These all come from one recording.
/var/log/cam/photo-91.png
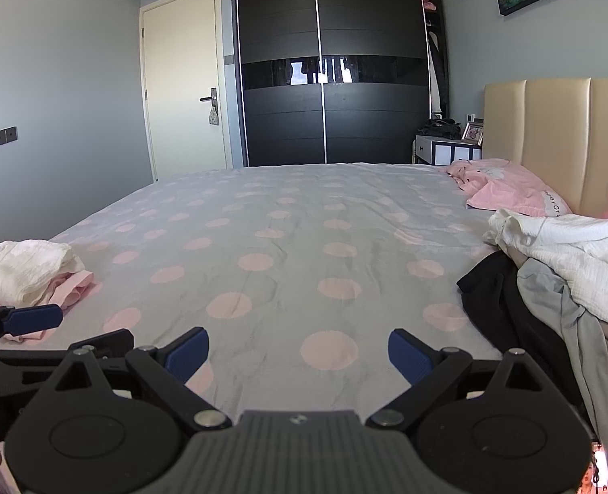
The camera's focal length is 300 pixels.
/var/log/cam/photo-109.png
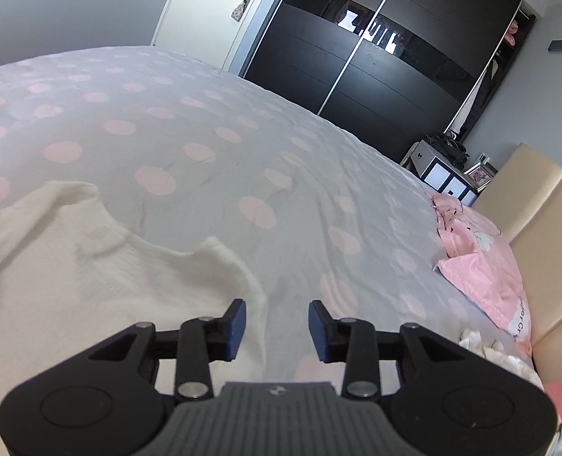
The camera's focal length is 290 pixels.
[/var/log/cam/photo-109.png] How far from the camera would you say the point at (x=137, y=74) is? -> 75.7cm
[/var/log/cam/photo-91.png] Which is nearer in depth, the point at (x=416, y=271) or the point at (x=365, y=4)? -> the point at (x=416, y=271)
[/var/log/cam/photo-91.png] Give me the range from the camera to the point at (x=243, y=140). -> 249.8cm
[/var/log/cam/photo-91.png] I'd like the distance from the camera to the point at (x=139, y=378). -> 6.9cm
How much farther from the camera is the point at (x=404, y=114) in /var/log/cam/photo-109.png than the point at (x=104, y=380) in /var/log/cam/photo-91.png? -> 184.7cm
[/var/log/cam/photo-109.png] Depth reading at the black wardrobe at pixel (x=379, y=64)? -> 178.4cm
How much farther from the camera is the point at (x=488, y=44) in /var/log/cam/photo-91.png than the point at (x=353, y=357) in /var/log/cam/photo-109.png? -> 122.8cm
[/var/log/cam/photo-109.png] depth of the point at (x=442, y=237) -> 80.8cm
